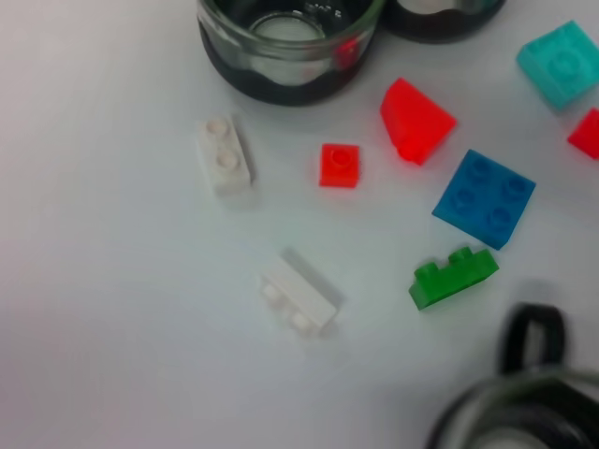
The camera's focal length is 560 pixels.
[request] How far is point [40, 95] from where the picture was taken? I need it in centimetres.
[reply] 24.9
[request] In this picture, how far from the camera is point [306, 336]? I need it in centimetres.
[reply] 22.2
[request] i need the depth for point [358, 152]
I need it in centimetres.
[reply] 24.5
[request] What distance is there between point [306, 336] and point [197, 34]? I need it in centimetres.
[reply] 14.9
